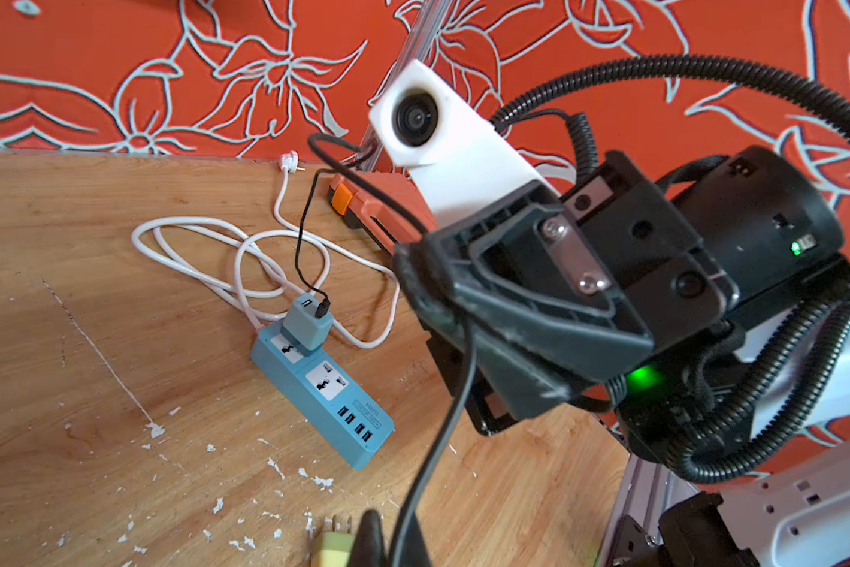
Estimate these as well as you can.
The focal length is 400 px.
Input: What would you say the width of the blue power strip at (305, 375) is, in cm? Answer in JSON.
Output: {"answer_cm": 5.5}
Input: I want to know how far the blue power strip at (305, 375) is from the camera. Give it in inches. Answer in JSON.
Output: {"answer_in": 15.4}
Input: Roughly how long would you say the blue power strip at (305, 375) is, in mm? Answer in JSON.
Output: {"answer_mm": 157}
